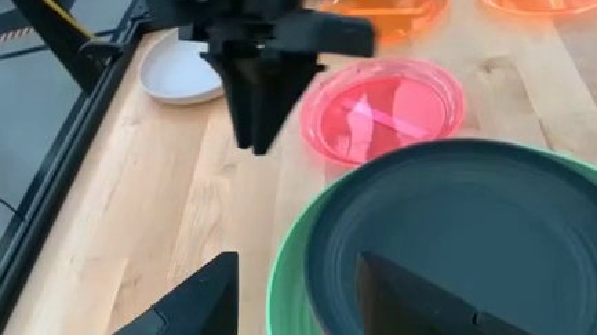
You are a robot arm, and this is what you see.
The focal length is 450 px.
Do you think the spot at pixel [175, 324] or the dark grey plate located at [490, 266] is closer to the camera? I'd say the spot at pixel [175, 324].
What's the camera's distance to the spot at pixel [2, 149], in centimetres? It's roughly 223 centimetres from the lens.
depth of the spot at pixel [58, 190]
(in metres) Maybe 0.49 metres.
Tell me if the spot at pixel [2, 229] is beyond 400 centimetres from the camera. No
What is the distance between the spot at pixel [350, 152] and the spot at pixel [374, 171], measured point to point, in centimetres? Just about 9 centimetres.
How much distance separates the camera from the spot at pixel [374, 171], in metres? The spot at pixel [374, 171] sits about 0.36 metres away.
